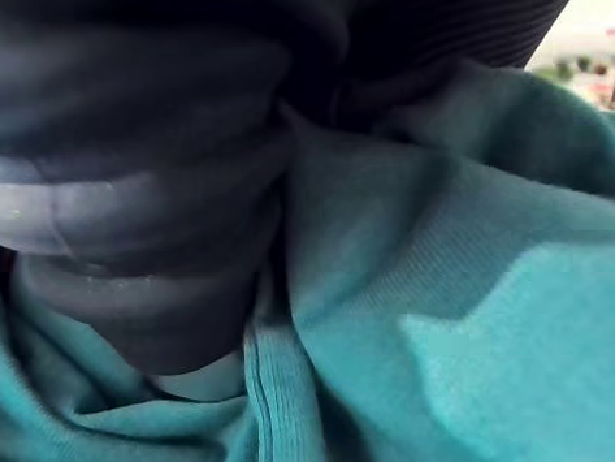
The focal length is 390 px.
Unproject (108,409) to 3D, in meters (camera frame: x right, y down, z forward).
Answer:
(-0.041, 0.037, 0.080)

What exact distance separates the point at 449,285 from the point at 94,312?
5.8 cm

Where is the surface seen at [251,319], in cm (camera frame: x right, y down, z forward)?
(-1.0, 1.6, 7.0)

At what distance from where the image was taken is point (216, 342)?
0.237 ft

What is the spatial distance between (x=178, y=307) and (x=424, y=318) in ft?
0.131

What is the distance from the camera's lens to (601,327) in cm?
8.6

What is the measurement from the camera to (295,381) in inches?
2.60

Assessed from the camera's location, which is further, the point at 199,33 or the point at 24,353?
the point at 24,353

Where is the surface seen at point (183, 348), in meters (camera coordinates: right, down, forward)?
(-0.022, 0.021, 0.070)

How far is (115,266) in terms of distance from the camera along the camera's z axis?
0.203 ft

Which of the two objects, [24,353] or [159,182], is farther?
[24,353]

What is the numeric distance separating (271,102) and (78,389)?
0.067 m

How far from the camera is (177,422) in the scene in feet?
0.237

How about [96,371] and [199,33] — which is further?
[96,371]

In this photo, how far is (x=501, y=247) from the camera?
62 millimetres

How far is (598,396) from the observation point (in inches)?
3.34

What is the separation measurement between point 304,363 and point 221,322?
0.054 ft

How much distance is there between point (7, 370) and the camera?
0.250ft

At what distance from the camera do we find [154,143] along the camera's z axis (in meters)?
0.056

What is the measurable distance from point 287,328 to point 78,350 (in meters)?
0.046

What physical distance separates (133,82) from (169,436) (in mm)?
62
